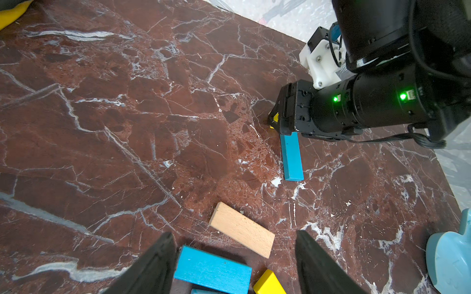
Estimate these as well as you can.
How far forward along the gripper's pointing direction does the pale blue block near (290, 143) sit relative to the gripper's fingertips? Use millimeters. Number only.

203

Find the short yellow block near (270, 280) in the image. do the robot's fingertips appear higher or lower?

higher

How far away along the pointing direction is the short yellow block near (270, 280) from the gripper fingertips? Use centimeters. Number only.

5

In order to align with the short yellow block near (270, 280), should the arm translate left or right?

right

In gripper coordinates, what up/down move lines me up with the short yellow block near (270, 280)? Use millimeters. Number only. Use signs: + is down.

148

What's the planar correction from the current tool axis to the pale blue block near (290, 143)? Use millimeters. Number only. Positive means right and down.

101, 41

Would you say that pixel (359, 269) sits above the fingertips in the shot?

no

